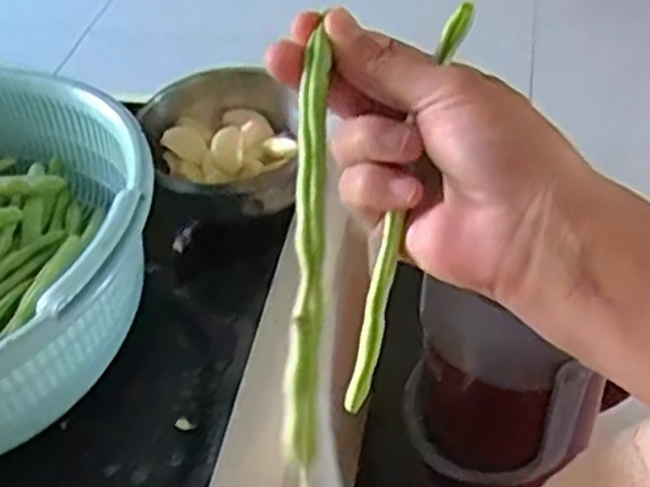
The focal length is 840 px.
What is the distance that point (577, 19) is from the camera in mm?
1595

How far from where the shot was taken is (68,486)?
47.5 centimetres

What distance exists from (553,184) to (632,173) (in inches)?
65.39

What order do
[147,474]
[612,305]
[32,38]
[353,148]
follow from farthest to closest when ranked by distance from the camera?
[32,38] > [147,474] > [353,148] > [612,305]

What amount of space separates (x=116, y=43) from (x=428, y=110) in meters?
1.927

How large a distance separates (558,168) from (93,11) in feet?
6.341

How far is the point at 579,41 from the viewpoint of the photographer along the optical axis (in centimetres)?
162.8

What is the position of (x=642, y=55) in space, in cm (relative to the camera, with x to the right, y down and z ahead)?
(61.0, -36.1, 157.6)

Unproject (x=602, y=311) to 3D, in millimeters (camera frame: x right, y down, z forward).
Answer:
(92, 23, 274)

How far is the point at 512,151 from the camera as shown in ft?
0.900

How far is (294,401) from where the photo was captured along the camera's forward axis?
0.287 m

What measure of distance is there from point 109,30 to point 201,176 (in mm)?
1620

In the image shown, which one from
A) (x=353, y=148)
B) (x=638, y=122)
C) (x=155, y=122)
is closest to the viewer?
(x=353, y=148)

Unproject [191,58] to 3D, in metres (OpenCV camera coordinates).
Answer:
(-0.332, -0.460, 2.097)

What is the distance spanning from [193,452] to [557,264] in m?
0.274

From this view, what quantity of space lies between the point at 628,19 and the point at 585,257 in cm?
141.8

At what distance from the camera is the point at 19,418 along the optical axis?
0.436 m

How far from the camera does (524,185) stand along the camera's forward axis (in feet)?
0.897

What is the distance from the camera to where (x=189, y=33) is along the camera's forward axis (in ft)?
6.693

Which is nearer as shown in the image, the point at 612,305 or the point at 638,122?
the point at 612,305

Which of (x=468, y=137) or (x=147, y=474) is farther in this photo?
(x=147, y=474)

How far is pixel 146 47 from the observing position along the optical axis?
2.096m

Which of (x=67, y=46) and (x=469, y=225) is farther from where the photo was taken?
(x=67, y=46)
